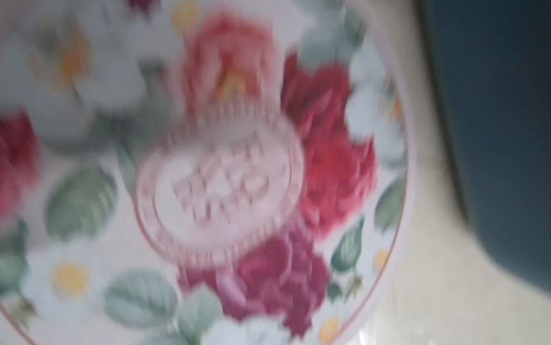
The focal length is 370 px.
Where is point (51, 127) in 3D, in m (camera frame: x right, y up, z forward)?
(-0.070, 0.013, 0.114)

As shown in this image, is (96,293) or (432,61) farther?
(432,61)

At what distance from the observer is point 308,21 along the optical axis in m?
0.141

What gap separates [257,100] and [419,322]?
0.128 metres

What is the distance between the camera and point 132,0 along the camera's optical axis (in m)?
0.118

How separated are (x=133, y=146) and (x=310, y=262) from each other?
81 mm

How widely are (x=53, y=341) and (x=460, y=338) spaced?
0.185 m

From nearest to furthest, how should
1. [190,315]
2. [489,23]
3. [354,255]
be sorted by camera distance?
[489,23]
[190,315]
[354,255]

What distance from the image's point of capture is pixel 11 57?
0.354ft

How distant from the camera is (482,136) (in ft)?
0.465

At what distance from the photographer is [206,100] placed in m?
0.130

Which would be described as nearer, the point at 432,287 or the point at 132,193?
the point at 132,193

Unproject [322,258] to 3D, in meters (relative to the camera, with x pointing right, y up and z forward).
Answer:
(0.019, -0.034, 0.157)

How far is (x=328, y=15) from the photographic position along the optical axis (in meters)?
0.143

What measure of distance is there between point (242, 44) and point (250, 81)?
0.012 meters

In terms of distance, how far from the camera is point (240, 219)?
140 millimetres

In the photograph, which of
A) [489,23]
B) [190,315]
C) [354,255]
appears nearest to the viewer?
[489,23]

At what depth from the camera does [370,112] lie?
0.155 meters

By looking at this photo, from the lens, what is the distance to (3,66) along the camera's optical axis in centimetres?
10.7

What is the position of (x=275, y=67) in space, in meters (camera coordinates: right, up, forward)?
(0.000, 0.036, 0.138)

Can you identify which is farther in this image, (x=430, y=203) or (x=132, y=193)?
(x=430, y=203)

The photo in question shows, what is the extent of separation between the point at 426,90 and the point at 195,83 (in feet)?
0.327

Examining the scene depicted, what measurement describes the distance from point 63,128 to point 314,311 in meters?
0.116
